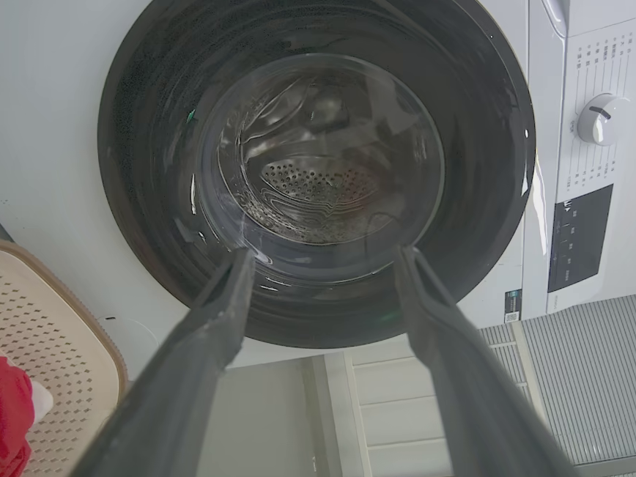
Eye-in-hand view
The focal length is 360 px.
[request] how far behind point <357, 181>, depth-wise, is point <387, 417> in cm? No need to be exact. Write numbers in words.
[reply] one hundred twenty centimetres
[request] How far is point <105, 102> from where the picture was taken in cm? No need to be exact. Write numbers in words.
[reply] thirty-eight centimetres
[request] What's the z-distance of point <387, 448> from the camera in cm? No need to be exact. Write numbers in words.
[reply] one hundred sixty-four centimetres
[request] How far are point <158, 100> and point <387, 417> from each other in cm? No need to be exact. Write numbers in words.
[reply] one hundred seventy-one centimetres
